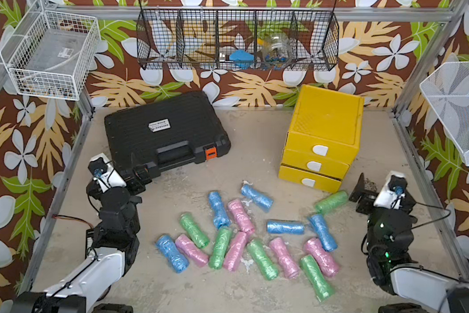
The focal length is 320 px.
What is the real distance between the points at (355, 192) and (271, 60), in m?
0.44
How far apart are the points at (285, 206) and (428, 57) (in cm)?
68.7
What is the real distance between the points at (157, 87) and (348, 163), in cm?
71.4
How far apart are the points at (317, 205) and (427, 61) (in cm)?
62.2
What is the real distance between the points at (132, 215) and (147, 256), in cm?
25.9
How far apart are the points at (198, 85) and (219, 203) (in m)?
0.47
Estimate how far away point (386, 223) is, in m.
0.66
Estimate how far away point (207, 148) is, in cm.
103.7
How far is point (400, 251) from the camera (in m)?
0.68
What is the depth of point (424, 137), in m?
1.12
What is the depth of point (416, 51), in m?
1.08
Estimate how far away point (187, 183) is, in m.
1.04
